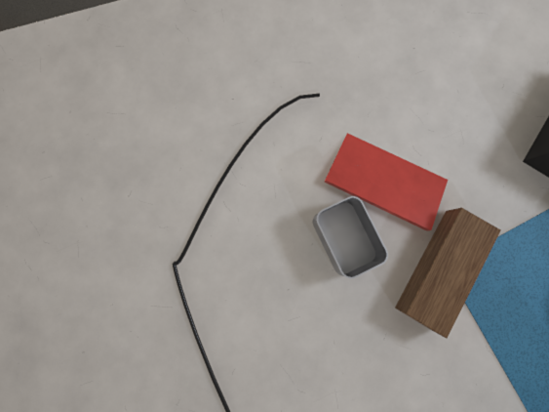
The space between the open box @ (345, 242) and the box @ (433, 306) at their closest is 2 in.
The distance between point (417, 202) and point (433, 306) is 5 in.
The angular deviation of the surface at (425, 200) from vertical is 78°.
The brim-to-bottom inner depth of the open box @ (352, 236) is 2 in.
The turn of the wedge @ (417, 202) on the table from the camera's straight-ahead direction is 60°.
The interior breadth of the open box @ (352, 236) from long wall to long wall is 2 in.
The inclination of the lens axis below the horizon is 84°.
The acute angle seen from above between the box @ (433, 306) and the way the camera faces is 35°.
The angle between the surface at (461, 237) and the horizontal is 0°.
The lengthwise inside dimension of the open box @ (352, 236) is 3 in.
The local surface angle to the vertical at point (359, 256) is 90°.
